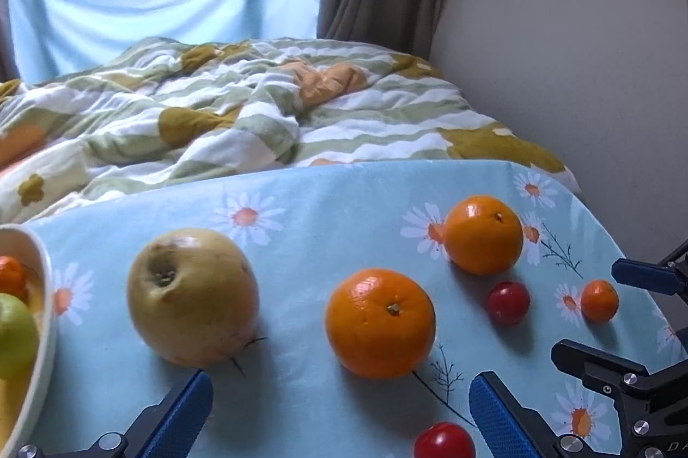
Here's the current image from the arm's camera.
Q1. What does the large orange located at <379, 314> measure across? Tell me briefly.
A1. 5.4cm, roughly.

Q2. I want to know how far the large orange located at <379, 314> is from the camera. Tell me briefly.
A2. The large orange located at <379, 314> sits about 15.4cm away.

Q3. How far is the flowered quilt located at <170, 112> from where the picture was taken? Tell me briefly.
A3. It's about 52.5cm away.

